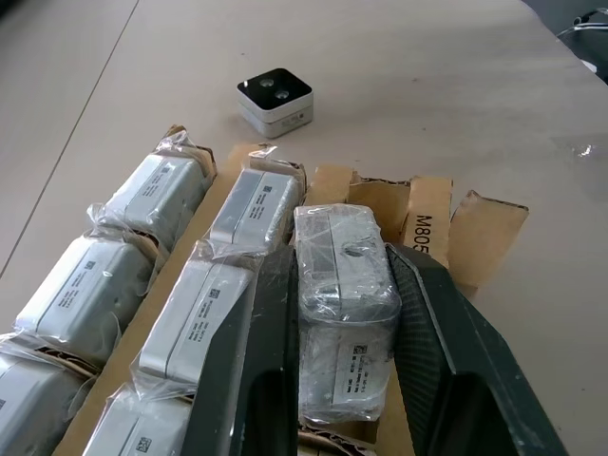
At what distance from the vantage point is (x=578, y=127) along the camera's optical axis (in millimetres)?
239

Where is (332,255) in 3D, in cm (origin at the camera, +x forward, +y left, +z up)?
(9.0, -0.7, -0.6)

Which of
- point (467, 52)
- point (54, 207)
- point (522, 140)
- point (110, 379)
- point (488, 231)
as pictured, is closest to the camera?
point (110, 379)

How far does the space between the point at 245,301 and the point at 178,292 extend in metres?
0.05

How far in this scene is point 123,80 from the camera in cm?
28.1

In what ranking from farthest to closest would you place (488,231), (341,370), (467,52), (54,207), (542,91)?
(467,52) → (542,91) → (54,207) → (488,231) → (341,370)

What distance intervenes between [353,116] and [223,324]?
209mm

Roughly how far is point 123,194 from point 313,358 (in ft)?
0.34

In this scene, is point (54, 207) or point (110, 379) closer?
point (110, 379)

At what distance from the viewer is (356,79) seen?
0.28m

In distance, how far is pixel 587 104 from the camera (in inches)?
9.93

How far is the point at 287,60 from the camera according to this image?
294 millimetres

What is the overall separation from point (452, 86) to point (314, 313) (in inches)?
9.84

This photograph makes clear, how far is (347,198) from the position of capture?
0.516 feet

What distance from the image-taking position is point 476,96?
0.26 metres

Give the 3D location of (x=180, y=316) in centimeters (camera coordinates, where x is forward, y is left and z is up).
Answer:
(11.1, 3.7, -2.6)

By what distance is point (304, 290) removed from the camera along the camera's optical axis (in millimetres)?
81

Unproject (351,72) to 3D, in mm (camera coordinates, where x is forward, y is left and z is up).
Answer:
(282, -36, 120)

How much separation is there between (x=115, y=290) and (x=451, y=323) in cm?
10.8

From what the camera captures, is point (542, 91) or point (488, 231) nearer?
point (488, 231)

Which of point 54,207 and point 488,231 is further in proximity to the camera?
point 54,207

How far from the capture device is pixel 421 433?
0.07 m

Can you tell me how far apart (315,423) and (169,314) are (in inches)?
2.06
